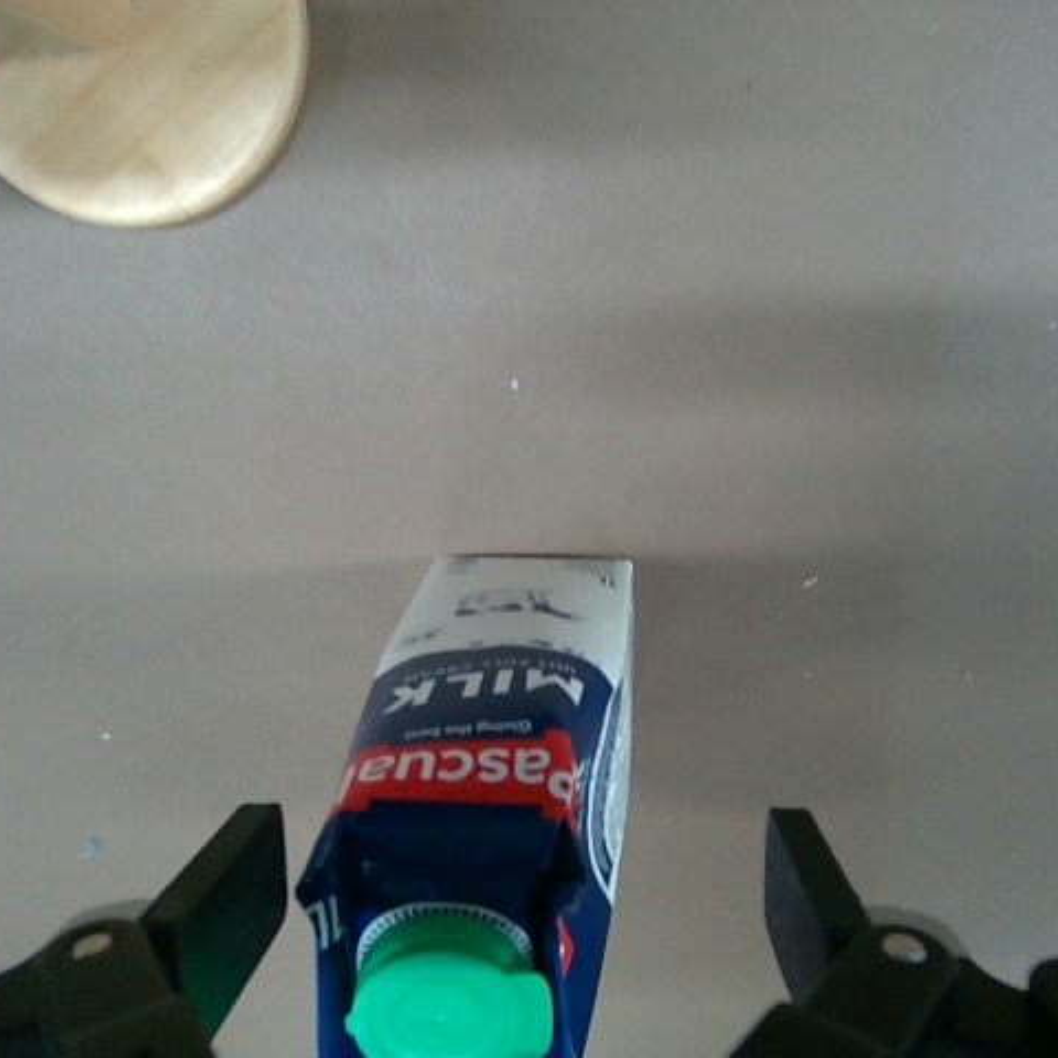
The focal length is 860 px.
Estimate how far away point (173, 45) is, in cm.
26.9
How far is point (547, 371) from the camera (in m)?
0.306
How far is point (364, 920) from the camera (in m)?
0.150
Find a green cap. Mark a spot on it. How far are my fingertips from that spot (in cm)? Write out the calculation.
Where the fingertips would meet: at (524, 861), depth ≈ 16.4 cm
Green cap: at (446, 986), depth ≈ 14.3 cm
Ahead = object depth - fingertip depth = 14.3 - 16.4 = -2.1 cm
Right of the fingertips ≈ -1.2 cm
Down from the fingertips ≈ 1.3 cm
Total distance = √(ahead² + right² + down²) = √((-2.1)² + (-1.2)² + 1.3²) = 2.7 cm
